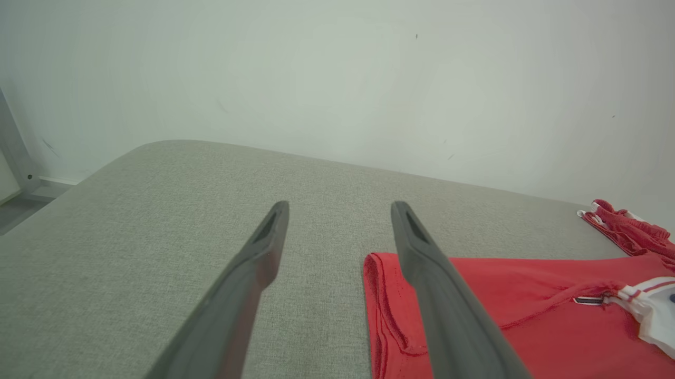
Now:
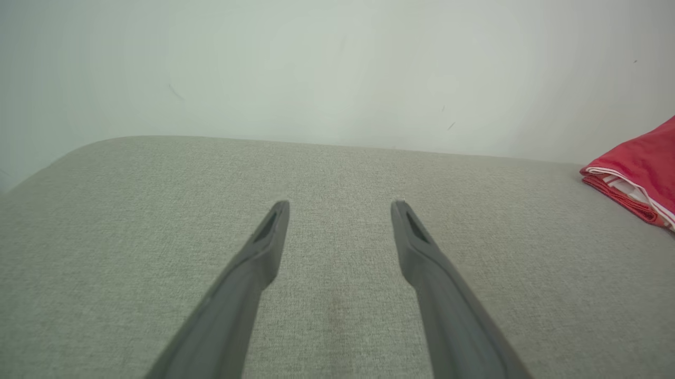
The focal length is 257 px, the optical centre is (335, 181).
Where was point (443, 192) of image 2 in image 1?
[435, 208]
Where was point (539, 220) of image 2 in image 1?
[508, 236]
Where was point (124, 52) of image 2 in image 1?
[186, 71]
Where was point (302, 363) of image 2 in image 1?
[331, 299]
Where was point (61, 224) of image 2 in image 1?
[155, 199]
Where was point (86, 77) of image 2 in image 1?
[150, 87]
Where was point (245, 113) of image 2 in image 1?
[277, 130]
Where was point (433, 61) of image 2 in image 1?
[438, 103]
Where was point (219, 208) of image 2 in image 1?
[269, 200]
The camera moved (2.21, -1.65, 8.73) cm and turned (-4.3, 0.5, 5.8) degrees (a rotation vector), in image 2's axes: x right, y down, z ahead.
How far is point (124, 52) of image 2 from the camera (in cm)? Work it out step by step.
Match in image 1: (186, 71)
Lens distortion: too large to triangulate
Estimated depth ≈ 43.3 cm
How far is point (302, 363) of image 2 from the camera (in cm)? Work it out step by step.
Match in image 1: (331, 299)
Lens distortion: small
Without the rotation = (331, 299) rotated by (4.3, -0.5, -5.8) degrees = (340, 276)
Parallax in y = 276 − 363 = -87 px
Pixels from centre = 276 − 181 = 95 px
Depth = (focal length × move down − pixels from centre × move ahead) ÷ parallax = (257 × (-1.65) − 95 × 8.73) ÷ (-87) = (-424.05 − 829.35) ÷ (-87) = -1253.4 ÷ (-87) = 14.4 cm
